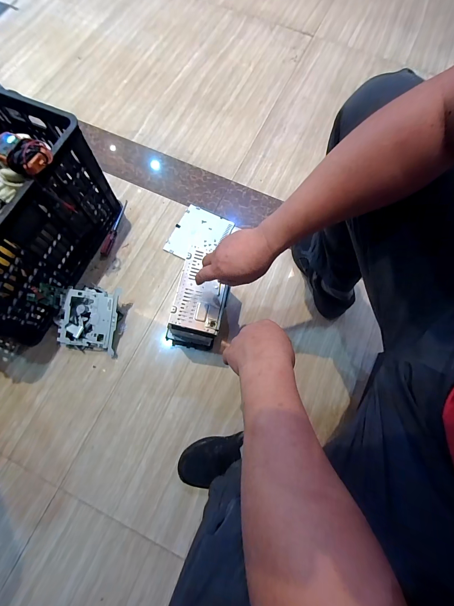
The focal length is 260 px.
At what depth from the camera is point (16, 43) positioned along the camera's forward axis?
3.437 feet

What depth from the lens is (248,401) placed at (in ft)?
0.84

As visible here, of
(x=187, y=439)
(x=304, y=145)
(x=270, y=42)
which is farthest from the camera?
(x=270, y=42)

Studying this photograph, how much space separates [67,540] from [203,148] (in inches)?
45.40

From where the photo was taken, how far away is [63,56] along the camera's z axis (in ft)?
3.42

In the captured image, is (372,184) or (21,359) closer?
(372,184)

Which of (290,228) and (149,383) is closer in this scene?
(290,228)

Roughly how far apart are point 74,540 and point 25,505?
144 mm

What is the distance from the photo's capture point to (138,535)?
0.59 meters

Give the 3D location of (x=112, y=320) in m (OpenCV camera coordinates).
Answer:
(-0.299, 0.045, 0.678)

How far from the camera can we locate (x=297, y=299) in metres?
0.74

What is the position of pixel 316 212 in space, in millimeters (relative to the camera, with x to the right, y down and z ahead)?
(113, -114, 327)

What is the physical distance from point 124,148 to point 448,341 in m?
1.04

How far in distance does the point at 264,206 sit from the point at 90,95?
31.37 inches

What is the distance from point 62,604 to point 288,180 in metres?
1.24

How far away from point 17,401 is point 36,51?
1.34m

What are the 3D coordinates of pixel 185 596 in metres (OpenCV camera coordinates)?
(-0.032, 0.226, 0.200)

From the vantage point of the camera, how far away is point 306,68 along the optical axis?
1027 millimetres

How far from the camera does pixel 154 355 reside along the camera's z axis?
700mm

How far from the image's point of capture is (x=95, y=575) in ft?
1.87

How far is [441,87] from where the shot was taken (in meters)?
0.23

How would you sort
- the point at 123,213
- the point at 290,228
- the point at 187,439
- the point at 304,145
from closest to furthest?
the point at 290,228, the point at 187,439, the point at 123,213, the point at 304,145

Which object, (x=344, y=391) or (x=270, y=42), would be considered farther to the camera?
(x=270, y=42)
